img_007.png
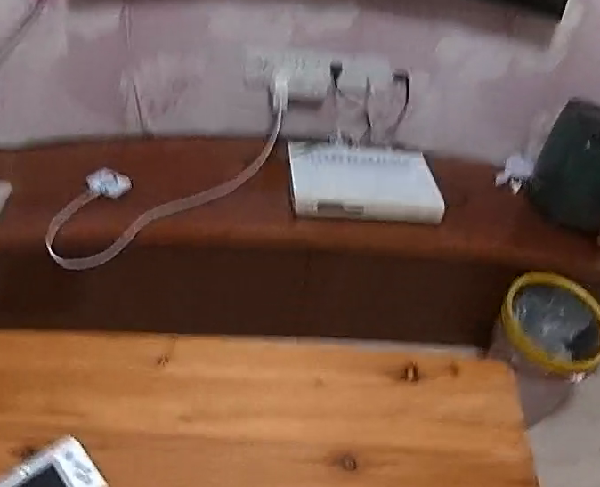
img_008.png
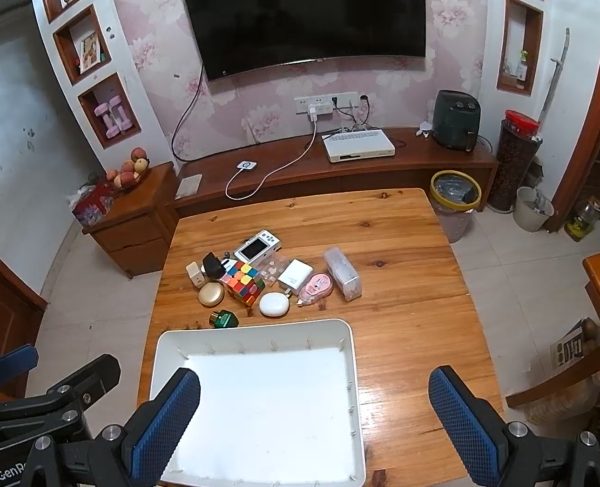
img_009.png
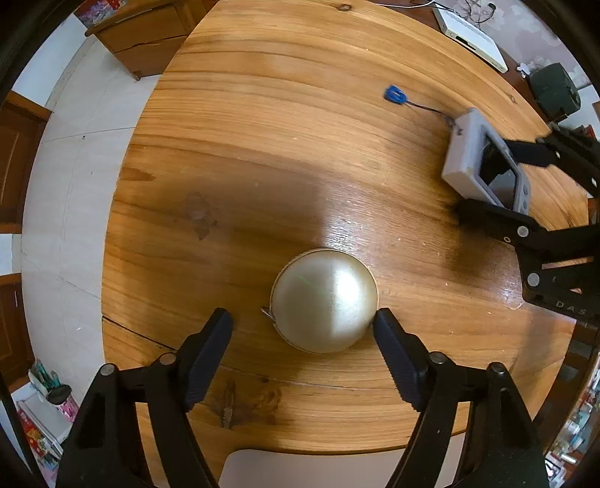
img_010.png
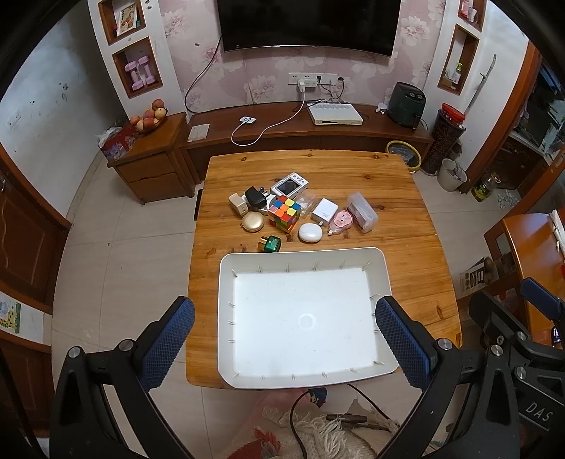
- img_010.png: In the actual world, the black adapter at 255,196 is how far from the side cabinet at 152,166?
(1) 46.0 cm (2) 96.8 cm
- 2
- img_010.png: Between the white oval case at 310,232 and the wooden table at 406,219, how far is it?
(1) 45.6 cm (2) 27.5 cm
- 2
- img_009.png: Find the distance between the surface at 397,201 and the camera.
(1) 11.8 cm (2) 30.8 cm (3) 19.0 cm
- 1
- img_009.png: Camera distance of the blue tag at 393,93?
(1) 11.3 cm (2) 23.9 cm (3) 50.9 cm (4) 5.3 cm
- 1
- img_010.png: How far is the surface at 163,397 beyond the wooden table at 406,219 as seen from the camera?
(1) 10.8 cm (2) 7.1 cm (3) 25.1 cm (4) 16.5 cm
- 3
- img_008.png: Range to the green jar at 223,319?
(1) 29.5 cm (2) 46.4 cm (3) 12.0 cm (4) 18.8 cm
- 2
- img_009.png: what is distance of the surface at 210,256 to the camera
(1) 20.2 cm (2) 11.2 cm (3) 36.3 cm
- 2
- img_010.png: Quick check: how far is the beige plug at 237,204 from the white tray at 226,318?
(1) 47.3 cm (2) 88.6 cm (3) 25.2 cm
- 3
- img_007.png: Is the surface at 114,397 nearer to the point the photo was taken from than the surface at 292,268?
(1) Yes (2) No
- 1
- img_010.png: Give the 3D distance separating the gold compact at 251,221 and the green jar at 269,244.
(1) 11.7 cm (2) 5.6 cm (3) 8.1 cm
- 3
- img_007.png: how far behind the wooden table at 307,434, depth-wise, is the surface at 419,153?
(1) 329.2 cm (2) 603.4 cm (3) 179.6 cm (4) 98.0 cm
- 4
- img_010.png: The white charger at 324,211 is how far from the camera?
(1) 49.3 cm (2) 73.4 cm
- 1
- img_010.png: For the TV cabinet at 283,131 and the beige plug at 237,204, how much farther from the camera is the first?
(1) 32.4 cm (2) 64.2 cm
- 2
